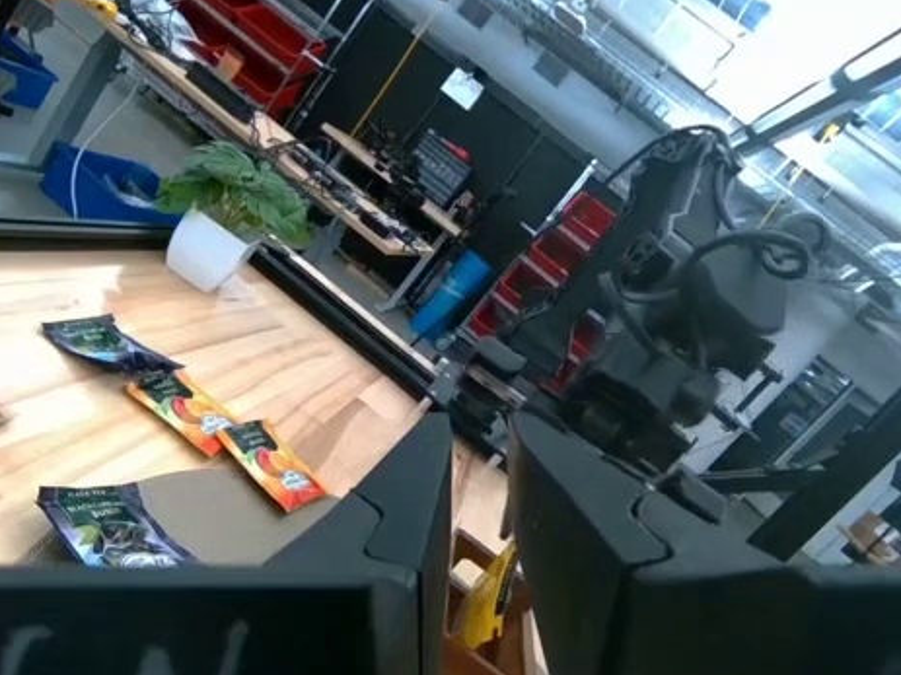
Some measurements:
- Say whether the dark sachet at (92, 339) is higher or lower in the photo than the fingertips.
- higher
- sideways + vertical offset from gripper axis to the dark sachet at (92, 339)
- left: 23.7 centimetres, down: 9.2 centimetres
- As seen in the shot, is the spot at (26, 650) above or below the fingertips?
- below
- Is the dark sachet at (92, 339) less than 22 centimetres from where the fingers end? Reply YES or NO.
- NO
